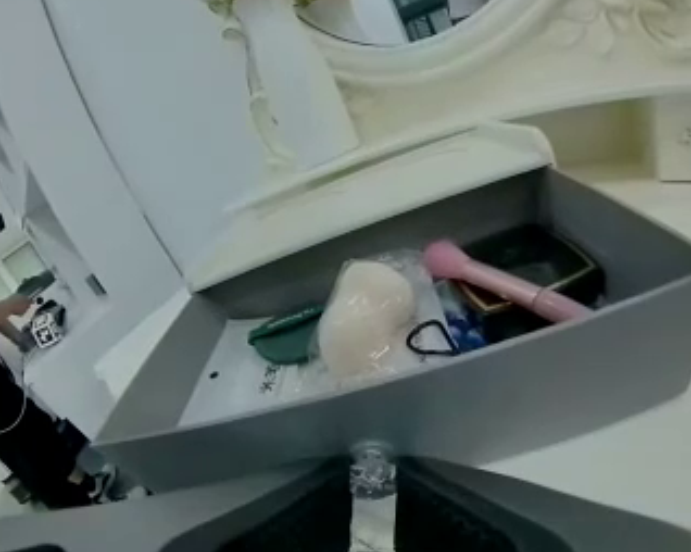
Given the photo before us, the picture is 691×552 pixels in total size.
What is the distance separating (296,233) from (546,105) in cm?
22.7

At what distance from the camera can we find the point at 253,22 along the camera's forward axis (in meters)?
0.35

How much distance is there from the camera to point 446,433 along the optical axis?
0.10 metres

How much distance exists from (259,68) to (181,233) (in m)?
0.76

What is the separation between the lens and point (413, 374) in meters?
0.10

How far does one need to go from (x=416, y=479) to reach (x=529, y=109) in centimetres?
28.8

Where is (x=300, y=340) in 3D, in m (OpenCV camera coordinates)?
(-0.025, 0.036, 0.181)

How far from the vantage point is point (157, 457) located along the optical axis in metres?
0.12

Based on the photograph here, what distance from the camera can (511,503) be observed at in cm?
6.2

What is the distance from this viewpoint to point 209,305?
8.81 inches

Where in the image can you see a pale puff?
[363,309]

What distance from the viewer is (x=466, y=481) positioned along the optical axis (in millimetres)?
77

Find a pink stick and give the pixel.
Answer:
[507,279]

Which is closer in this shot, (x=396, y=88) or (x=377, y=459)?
(x=377, y=459)

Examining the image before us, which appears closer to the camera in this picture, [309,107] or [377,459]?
[377,459]

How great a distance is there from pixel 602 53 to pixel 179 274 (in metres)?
1.26

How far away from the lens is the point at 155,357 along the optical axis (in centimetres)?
17.3

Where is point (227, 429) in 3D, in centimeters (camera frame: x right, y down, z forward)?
(-4.4, 5.4, 10.9)

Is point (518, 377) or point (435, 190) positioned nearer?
point (518, 377)
